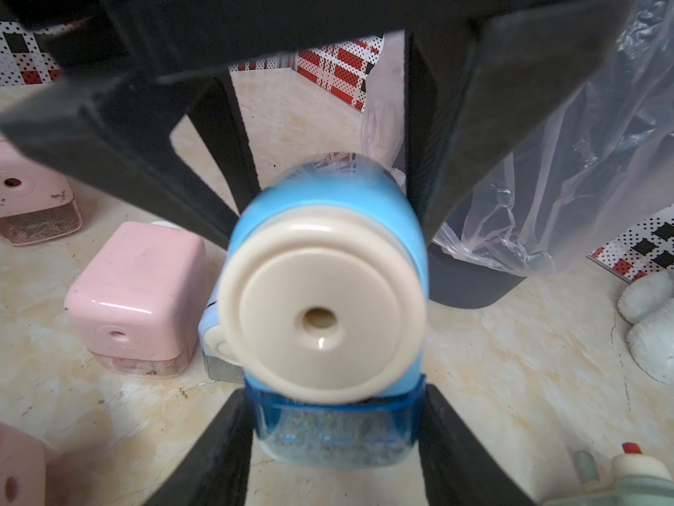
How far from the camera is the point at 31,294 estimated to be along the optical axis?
0.212 metres

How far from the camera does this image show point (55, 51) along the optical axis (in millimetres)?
59

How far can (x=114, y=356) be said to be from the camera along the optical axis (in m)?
0.170

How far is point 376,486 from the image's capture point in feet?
0.636

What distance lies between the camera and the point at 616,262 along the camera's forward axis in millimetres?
509

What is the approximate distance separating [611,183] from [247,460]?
0.781ft

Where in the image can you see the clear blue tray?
(336, 433)

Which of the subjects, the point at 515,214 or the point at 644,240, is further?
the point at 644,240

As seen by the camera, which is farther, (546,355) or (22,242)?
(546,355)

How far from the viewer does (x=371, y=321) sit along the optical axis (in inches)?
2.42

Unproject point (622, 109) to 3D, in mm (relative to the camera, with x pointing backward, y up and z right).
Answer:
(-148, 70, 149)

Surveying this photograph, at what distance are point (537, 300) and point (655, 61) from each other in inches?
11.40

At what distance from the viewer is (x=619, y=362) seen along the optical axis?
1.089 feet

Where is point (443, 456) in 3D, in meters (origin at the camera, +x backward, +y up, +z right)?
(-0.070, -0.046, 0.026)

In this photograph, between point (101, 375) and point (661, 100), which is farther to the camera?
point (101, 375)

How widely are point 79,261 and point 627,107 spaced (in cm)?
38.9

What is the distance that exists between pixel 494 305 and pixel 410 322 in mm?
328

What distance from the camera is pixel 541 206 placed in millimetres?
199
